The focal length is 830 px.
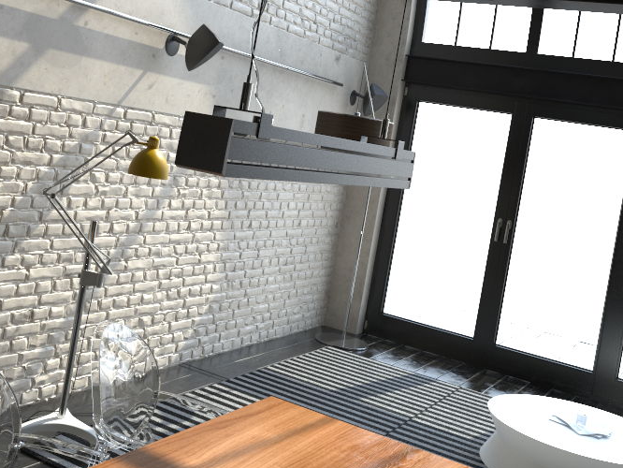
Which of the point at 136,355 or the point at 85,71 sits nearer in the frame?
the point at 136,355

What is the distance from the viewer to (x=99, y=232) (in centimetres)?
487

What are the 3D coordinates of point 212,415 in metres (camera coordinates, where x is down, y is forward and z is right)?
(0.67, 3.18, -0.37)

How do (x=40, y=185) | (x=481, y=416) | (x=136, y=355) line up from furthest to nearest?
(x=481, y=416) → (x=40, y=185) → (x=136, y=355)

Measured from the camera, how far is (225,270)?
622 centimetres

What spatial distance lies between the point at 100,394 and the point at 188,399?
44 cm

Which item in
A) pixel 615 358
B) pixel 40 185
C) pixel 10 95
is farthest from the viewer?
pixel 615 358

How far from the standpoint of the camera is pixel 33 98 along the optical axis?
417cm

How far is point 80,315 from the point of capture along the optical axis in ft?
13.6

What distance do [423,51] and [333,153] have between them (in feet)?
19.0

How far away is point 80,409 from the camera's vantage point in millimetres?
4776

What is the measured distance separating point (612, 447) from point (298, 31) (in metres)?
3.65

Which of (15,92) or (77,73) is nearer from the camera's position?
(15,92)

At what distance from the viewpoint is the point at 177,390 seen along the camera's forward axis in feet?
17.7

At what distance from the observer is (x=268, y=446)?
2747mm

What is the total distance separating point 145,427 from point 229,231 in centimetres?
310

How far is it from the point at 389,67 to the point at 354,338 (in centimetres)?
250

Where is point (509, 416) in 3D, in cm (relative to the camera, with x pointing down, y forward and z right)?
(106, 509, 116)

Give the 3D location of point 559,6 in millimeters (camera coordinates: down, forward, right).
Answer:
(-692, 2490, 758)

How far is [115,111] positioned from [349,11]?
3.08 meters

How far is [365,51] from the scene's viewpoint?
7.59 meters

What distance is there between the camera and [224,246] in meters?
6.15
